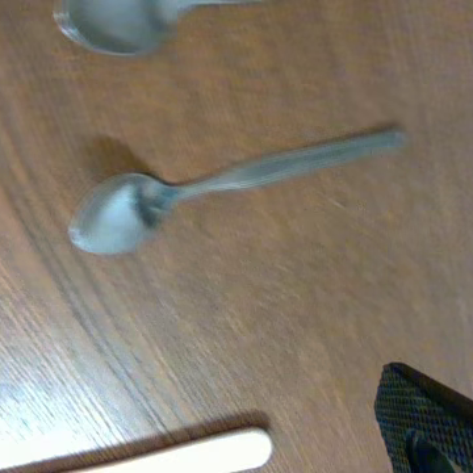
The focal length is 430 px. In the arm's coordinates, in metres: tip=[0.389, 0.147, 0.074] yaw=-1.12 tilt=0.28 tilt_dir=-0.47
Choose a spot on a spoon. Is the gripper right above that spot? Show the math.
Spoon: at (132, 201)
Where the gripper would land: (131, 263)
Gap right in the image ≈ 0.001 m
Gap up in the image ≈ 0.025 m
Image right, in the arm's axes = (cos(yaw), sin(yaw)) = (cos(-1.12), sin(-1.12)) = (0.436, -0.900)
Image up, in the arm's axes = (-sin(yaw), cos(yaw)) = (0.900, 0.436)
Move = gap right × image right + gap up × image up = 0.001 × (0.436, -0.900) + 0.025 × (0.900, 0.436) = (0.023, 0.010) m
New position = tip + move = (0.389, 0.147) + (0.023, 0.010) = (0.412, 0.157) m
Length of the move = √(0.023² + 0.010²) = 0.025 m
Lined up (within 0.02 m)? 0.025 ≥ 0.02, so no
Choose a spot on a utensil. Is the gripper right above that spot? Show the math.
Utensil: at (231, 452)
Where the gripper would land: (131, 263)
Gap right in the image ≈ 0.048 m
Gap up in the image ≈ -0.105 m
Image right, in the arm's axes = (cos(yaw), sin(yaw)) = (cos(-1.12), sin(-1.12)) = (0.436, -0.900)
Image up, in the arm's axes = (-sin(yaw), cos(yaw)) = (0.900, 0.436)
Move = gap right × image right + gap up × image up = 0.048 × (0.436, -0.900) + (-0.105) × (0.900, 0.436) = (-0.074, -0.089) m
New position = tip + move = (0.389, 0.147) + (-0.074, -0.089) = (0.315, 0.058) m
Length of the move = √((-0.074)² + (-0.089)²) = 0.116 m
Lined up (within 0.02 m)? 0.116 ≥ 0.02, so no
